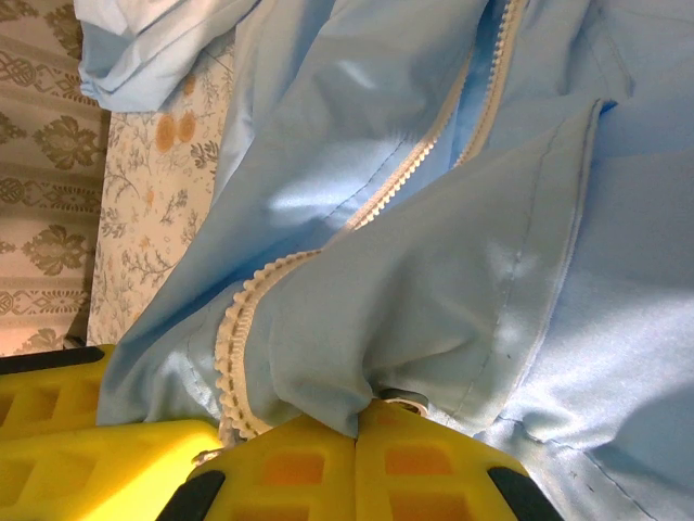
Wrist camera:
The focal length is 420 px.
- nearest pick (the surface at (213, 246), the surface at (525, 253)): the surface at (525, 253)
- nearest pick (the surface at (155, 107), the surface at (55, 388)): the surface at (55, 388)
- nearest pick (the surface at (113, 223), the surface at (399, 472)): the surface at (399, 472)
- measured depth of the surface at (280, 459): 70 mm
- point-to-point distance the surface at (399, 472)–the surface at (155, 107): 434 mm
- 3D distance between the surface at (55, 388) and the surface at (113, 223): 440 mm
